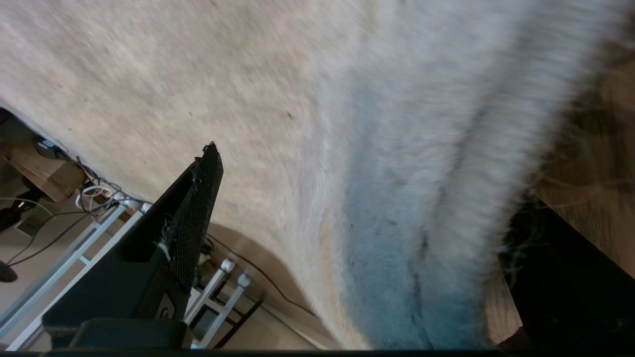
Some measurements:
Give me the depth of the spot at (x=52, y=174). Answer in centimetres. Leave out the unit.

110.3

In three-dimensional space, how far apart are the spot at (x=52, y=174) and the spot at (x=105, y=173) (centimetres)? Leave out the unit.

21.2

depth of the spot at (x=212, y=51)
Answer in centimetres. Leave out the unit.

25.8

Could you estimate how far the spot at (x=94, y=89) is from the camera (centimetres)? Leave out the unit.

46.0

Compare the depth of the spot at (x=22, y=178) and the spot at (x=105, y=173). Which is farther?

spot at (x=22, y=178)

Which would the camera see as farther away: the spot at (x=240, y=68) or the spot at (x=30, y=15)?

spot at (x=30, y=15)

